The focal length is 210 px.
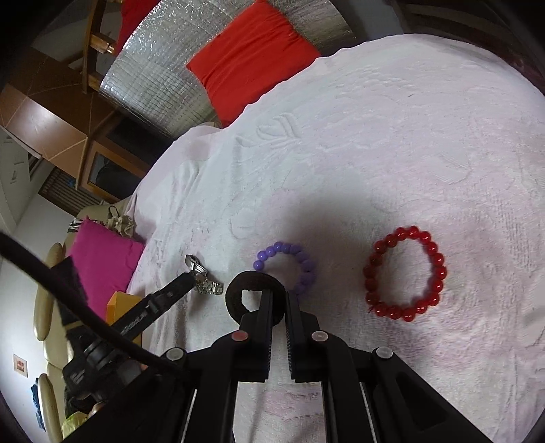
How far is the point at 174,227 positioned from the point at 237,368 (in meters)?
0.401

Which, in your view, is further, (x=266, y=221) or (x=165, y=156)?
(x=165, y=156)

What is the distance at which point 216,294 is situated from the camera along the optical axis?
0.720 feet

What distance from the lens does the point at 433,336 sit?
0.289ft

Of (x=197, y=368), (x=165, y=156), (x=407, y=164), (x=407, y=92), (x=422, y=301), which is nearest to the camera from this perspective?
(x=197, y=368)

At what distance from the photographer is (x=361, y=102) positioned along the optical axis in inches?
7.89

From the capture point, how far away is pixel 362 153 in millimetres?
172

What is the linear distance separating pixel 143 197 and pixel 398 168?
72.5cm

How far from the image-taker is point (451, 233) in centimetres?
10.3

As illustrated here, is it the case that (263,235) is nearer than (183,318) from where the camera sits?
Yes

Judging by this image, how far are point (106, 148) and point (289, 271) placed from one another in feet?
3.341

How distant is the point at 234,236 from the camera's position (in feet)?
0.773

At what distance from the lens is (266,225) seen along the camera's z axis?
0.210 metres

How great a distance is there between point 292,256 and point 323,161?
10.2 centimetres

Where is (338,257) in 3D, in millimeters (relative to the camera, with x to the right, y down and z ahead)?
(46, 13, 151)

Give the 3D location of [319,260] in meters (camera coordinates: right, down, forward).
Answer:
(0.033, 0.016, 0.159)

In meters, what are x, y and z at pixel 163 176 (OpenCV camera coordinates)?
(-0.338, -0.193, 0.545)

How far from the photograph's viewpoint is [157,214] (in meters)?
0.596

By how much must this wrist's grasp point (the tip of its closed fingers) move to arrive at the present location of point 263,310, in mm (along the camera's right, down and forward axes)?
(-7, -1, -28)

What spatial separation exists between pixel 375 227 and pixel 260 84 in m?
0.592

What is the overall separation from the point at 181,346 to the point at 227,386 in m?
0.231

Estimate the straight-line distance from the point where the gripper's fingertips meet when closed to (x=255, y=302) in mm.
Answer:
43

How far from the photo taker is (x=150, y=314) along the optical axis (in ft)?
0.447

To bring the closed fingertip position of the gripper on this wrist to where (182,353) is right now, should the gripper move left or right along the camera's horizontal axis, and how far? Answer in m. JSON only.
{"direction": "left", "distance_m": 0.037}

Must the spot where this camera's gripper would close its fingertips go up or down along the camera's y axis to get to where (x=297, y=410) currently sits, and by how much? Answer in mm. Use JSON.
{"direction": "down", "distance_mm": 87}

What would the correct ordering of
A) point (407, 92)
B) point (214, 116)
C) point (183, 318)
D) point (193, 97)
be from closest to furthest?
point (407, 92) → point (183, 318) → point (193, 97) → point (214, 116)

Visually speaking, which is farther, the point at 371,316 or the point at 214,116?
the point at 214,116
